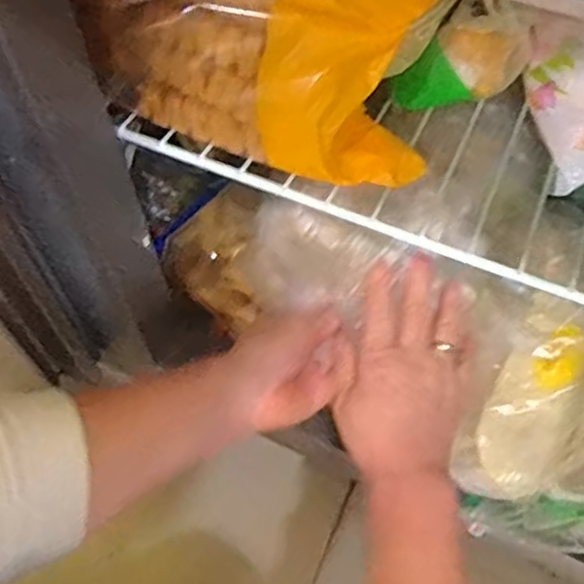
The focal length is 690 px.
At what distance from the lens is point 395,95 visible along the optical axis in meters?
0.477

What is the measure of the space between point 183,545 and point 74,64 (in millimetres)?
565

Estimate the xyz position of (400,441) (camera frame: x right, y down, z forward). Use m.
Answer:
(0.066, 0.090, 0.426)

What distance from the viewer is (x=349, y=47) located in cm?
38.5

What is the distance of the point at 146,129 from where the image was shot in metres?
0.481

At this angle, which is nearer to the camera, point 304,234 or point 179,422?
point 179,422

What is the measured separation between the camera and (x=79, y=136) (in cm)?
44.2

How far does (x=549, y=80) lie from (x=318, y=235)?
0.595 ft

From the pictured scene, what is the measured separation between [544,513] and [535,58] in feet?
1.056

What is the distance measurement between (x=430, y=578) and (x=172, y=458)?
0.160 meters

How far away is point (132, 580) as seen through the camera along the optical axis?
2.544 ft

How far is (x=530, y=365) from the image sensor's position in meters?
0.513

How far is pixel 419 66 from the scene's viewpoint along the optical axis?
0.463 metres

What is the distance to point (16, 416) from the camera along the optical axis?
1.189 feet

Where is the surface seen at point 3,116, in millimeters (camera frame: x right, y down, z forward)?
(-161, -99, 384)

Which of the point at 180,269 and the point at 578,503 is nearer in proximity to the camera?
the point at 578,503

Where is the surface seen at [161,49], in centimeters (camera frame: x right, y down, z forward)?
(-8.5, -15.8, 44.1)

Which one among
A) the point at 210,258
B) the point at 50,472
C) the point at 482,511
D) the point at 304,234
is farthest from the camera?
the point at 210,258

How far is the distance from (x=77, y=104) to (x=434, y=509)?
12.66 inches

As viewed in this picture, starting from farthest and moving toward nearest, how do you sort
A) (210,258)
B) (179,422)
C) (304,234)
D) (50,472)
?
(210,258) → (304,234) → (179,422) → (50,472)

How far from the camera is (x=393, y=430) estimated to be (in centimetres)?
42.8

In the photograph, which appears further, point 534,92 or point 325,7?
point 534,92

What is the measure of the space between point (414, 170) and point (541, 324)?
6.43 inches
